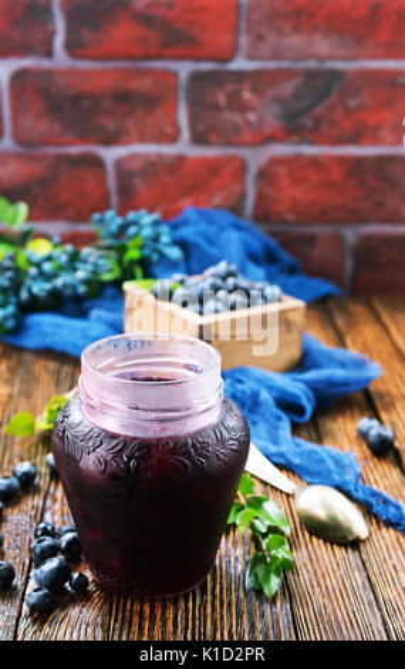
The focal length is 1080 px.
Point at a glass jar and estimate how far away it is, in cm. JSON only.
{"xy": [149, 460], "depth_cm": 51.3}
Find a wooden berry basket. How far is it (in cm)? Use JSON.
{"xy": [226, 328], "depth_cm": 74.5}
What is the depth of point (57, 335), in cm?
82.1
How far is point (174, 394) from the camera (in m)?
0.516
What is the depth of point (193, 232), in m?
0.908
